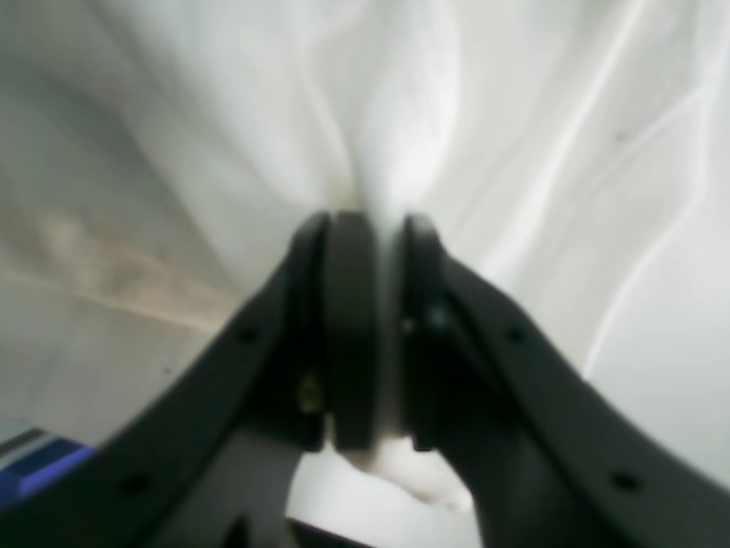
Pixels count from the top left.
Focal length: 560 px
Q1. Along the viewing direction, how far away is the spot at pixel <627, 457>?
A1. About 0.060 m.

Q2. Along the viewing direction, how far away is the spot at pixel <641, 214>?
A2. About 0.153 m.

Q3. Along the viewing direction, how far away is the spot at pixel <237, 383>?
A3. About 0.074 m.

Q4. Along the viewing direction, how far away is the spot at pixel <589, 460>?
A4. About 0.059 m.

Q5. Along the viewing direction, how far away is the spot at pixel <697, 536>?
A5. About 0.050 m.

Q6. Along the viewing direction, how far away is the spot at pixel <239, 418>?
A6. About 0.069 m.

